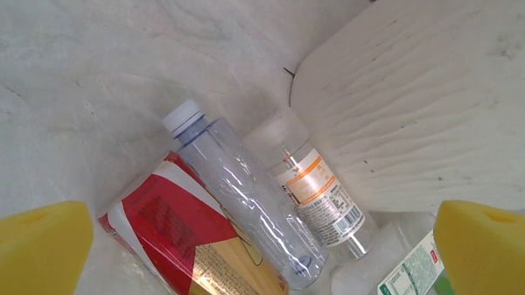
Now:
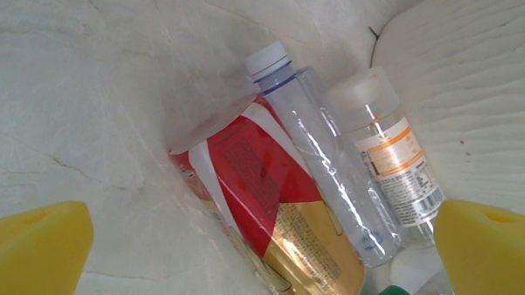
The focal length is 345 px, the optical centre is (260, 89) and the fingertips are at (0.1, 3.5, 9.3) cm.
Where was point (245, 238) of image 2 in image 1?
[168, 283]
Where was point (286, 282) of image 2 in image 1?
out of view
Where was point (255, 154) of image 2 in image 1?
[169, 206]
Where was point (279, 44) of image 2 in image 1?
[191, 101]
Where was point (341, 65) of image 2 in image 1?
[262, 107]
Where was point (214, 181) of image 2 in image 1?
[133, 236]
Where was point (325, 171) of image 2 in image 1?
[244, 209]
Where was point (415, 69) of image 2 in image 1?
[320, 103]
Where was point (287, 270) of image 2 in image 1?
out of view
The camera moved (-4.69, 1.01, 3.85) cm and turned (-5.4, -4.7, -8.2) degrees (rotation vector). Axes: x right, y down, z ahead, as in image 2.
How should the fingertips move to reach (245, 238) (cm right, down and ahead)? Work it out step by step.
Same point in image 1: (168, 283)
Lens distortion: small
Without the rotation = (168, 283) rotated by (5.4, 4.7, 8.2) degrees = (178, 227)
Disparity in x = 178 - 245 = -67 px
Pixels from centre = 178 - 260 = -82 px
Depth = (focal length * move right - pixels from centre * move ahead) / disparity = (345 * (-4.69) - (-82) * 3.85) / (-67) = (-1618.05 - (-315.7)) / (-67) = -1302.35 / (-67) = 19.4 cm
Right of the camera = (x - centre x) * depth / focal length = (245 - 260) * 19.4 / 345 = -0.8 cm
Down from the camera = (y - centre y) * depth / focal length = (238 - 89) * 19.4 / 345 = 8.4 cm
Offset = (right, down, depth) - fingertips = (-0.8, 8.4, 19.4) - (0.1, 3.5, 9.3) = (-0.9, 4.9, 10.1) cm
Would closing now pinch that exact spot? no
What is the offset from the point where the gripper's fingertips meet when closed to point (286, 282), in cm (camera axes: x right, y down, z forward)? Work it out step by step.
Same point in image 1: out of view, so can't triangulate
Depth by eye ~ 19.7 cm
Right of the camera = (x - centre x) * depth / focal length = (286 - 260) * 19.7 / 345 = 1.5 cm
Down from the camera = (y - centre y) * depth / focal length = (282 - 89) * 19.7 / 345 = 11.0 cm
Offset = (right, down, depth) - fingertips = (1.5, 11.0, 19.7) - (0.1, 3.5, 9.3) = (1.4, 7.5, 10.4) cm
Would closing now pinch that exact spot? no
